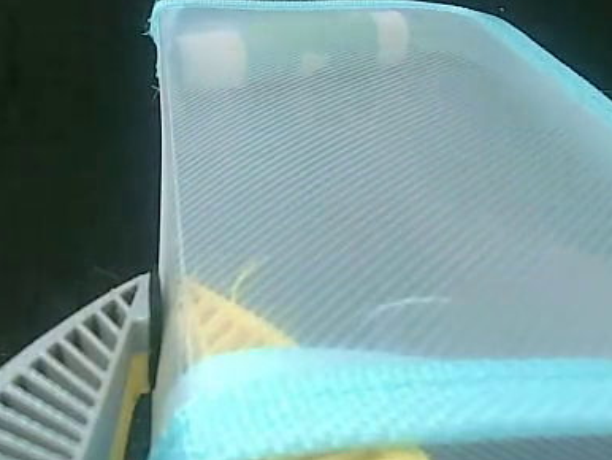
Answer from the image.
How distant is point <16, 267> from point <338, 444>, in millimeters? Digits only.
162
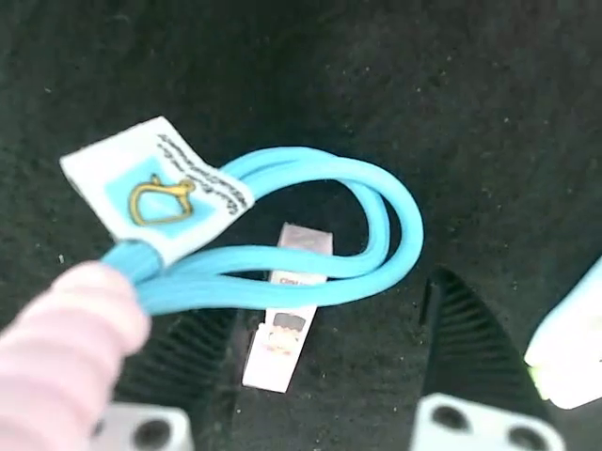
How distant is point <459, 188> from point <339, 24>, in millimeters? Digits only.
58
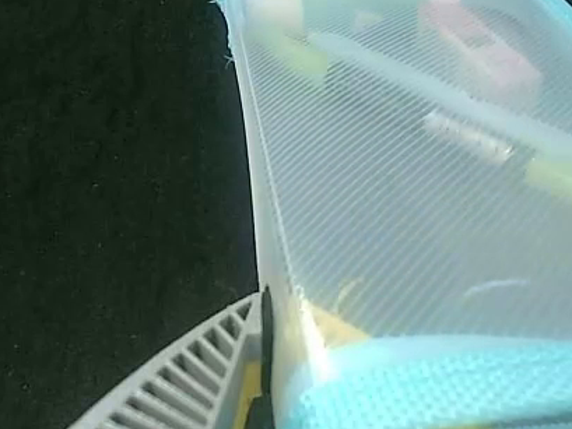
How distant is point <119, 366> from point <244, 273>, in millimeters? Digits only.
56
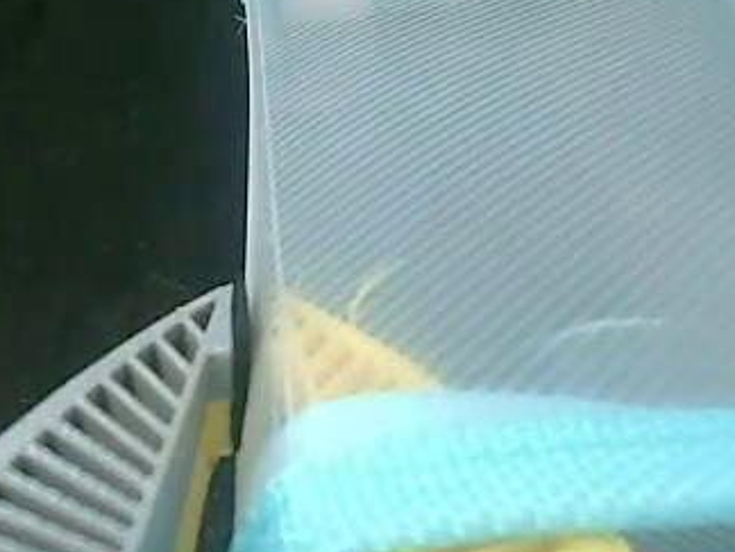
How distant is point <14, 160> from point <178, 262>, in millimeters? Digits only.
44
